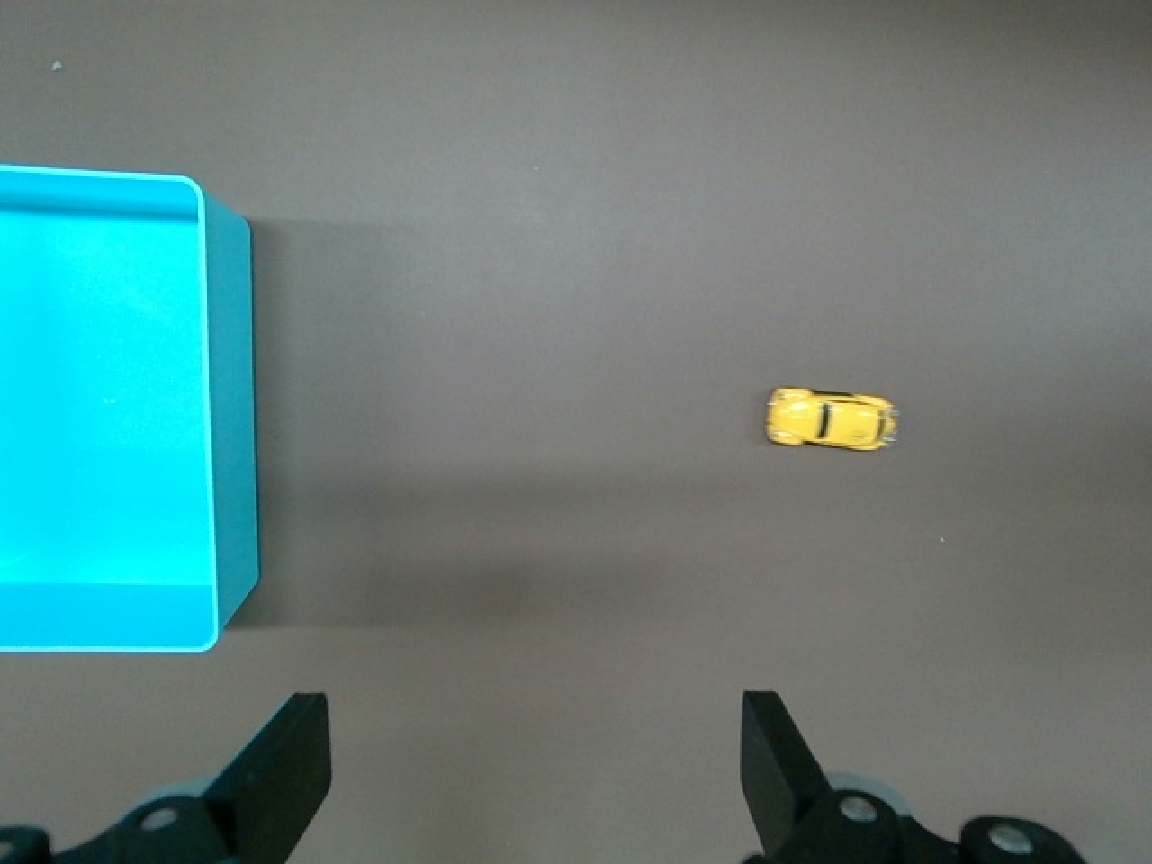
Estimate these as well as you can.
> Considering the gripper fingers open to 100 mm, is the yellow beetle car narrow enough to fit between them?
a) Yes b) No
a)
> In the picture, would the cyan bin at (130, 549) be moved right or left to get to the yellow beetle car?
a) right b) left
a)
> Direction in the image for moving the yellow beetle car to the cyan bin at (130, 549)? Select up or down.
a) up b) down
b)
